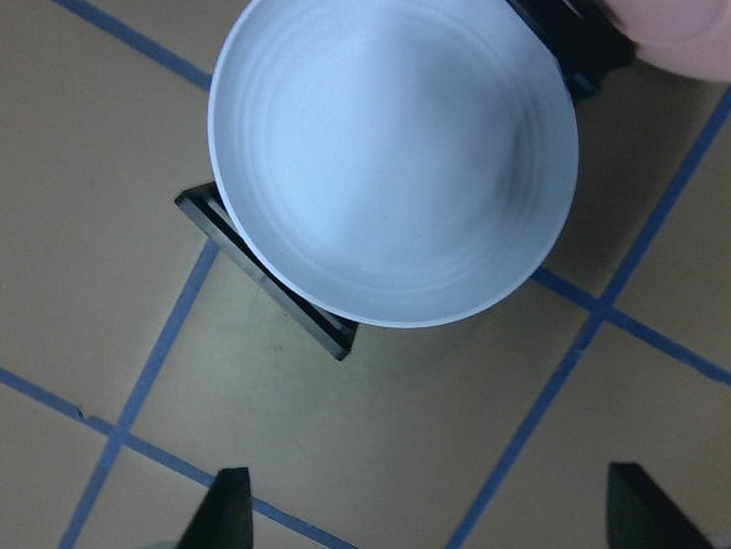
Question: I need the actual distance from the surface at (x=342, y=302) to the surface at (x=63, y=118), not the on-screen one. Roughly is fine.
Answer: 19 cm

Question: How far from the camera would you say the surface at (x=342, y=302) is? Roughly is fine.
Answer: 31 cm

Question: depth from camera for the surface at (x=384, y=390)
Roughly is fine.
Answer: 36 cm

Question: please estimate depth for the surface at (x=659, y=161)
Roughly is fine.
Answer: 33 cm

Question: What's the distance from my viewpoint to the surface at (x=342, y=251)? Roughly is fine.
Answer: 34 cm

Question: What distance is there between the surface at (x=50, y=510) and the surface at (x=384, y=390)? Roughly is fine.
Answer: 23 cm

